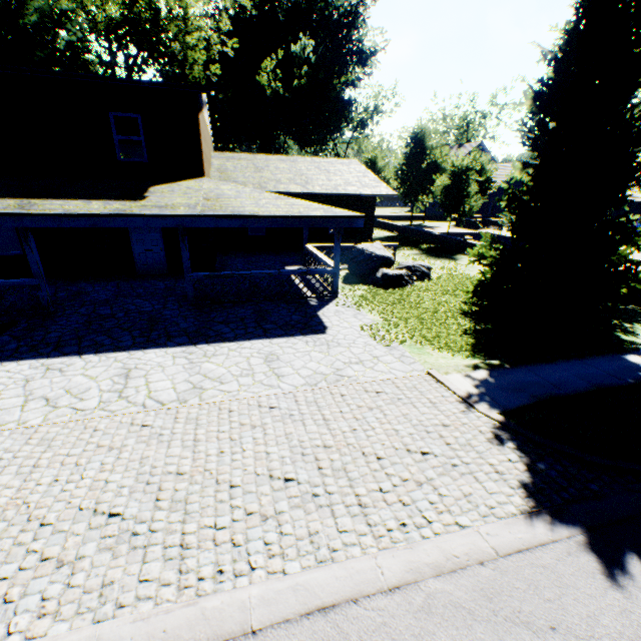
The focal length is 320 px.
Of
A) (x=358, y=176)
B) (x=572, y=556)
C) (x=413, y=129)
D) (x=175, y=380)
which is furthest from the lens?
(x=413, y=129)

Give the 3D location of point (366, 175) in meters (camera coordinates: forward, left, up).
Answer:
(21.55, -3.06, 9.73)

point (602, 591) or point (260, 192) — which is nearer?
point (602, 591)

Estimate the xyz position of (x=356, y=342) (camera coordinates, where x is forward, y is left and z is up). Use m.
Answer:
(8.54, -0.95, -0.57)

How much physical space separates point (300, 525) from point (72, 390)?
5.29 meters

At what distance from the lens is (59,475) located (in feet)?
14.3

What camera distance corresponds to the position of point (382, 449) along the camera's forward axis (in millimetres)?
4965

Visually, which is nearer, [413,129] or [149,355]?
[149,355]

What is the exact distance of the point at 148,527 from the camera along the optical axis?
373 cm

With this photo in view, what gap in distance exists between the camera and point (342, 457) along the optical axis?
479cm

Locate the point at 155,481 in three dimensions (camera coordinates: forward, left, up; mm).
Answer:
(4309, 2215, -2161)

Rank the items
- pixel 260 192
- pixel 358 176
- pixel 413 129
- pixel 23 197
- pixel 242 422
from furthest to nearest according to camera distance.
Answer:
pixel 413 129 > pixel 358 176 > pixel 260 192 > pixel 23 197 > pixel 242 422

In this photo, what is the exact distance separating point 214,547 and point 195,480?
39.2 inches

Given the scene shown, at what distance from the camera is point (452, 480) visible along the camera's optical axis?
4.50 m

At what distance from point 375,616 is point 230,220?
30.0 feet

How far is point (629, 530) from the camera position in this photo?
3.92m

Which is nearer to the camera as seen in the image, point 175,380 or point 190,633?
point 190,633

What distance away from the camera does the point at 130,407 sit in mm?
5812

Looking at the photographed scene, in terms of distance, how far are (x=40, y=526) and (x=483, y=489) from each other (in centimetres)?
550

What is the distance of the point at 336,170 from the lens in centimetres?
2170

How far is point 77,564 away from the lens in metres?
3.36

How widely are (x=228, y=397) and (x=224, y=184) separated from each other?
9400 mm

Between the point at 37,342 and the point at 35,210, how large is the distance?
3358mm
